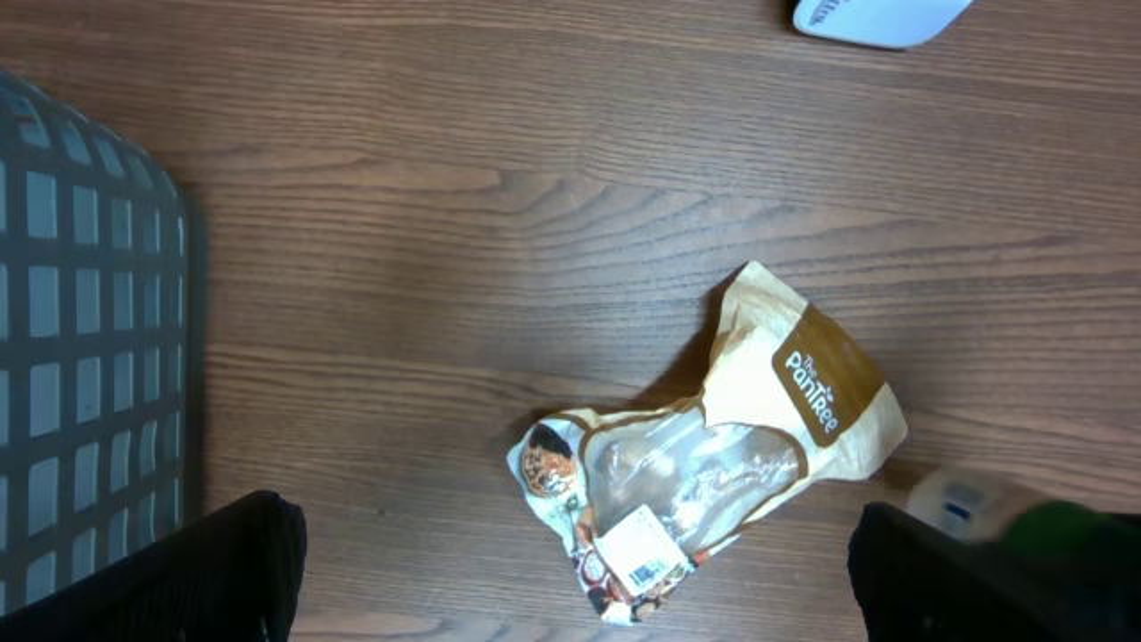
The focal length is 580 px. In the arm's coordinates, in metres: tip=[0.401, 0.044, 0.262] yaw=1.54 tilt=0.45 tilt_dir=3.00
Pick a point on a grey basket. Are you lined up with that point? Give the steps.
Grey basket: pixel (100, 223)
Where the gripper would land: (547, 372)
Error right in the picture ≈ -0.188 m
Error up in the picture ≈ 0.070 m
Picture right, in the arm's axes = (cos(yaw), sin(yaw)) = (cos(1.54), sin(1.54)) = (0.031, 1.000)
Picture up, in the arm's axes = (-sin(yaw), cos(yaw)) = (-1.000, 0.031)
Move = error right × picture right + error up × picture up = -0.188 × (0.031, 1.000) + 0.070 × (-1.000, 0.031) = (-0.076, -0.186) m
Goal = tip + move = (0.401, 0.044) + (-0.076, -0.186) = (0.325, -0.142) m
Distance to move = √((-0.076)² + (-0.186)²) = 0.201 m
Lined up (within 0.02 m)? 0.201 ≥ 0.02, so no
